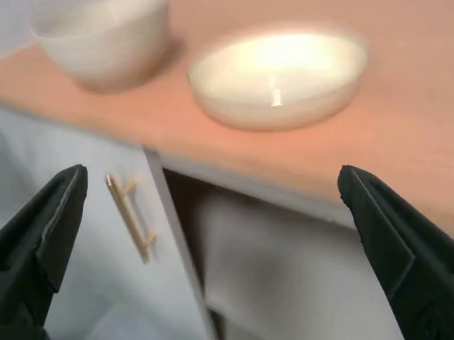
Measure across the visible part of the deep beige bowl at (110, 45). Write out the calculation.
True span ≈ 12.6 cm
Endpoints: (41, 45), (168, 45)
Span in pixels = 168 - 41 = 127 px
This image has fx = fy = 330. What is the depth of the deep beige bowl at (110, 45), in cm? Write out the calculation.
Depth = focal length · true span / span in pixels = 330 · 12.6 / 127 = 32.7 cm
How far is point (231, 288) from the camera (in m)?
0.554
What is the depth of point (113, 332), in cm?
96.0
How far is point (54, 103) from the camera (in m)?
0.346
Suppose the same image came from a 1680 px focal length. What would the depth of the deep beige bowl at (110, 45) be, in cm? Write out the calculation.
Depth = focal length · true span / span in pixels = 1680 · 12.6 / 127 = 166.7 cm
